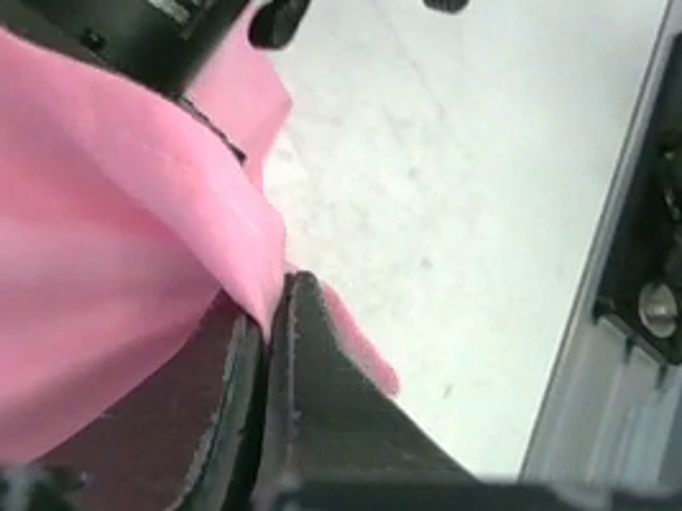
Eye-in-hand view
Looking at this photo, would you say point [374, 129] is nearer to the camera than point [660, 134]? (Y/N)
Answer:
Y
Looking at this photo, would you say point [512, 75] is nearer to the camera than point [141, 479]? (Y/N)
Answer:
N
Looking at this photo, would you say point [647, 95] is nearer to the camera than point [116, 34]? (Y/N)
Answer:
N
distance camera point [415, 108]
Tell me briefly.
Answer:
Point [415, 108] sits about 18.5 inches away.
